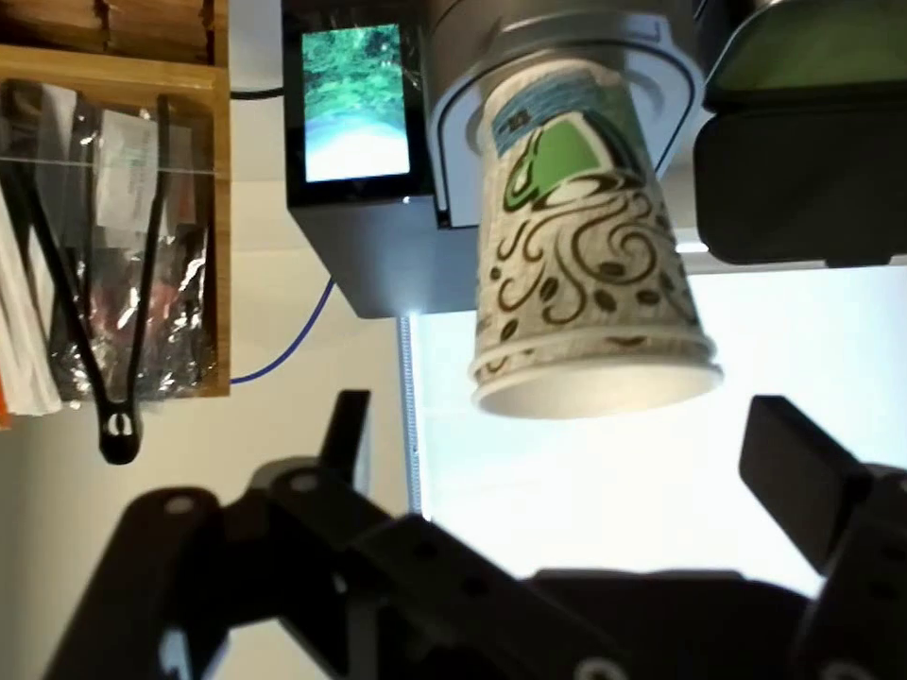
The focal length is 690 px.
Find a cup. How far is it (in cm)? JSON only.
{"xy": [594, 348], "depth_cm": 21.5}
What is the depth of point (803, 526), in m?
0.134
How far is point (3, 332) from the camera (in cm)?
40.0
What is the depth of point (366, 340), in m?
1.002
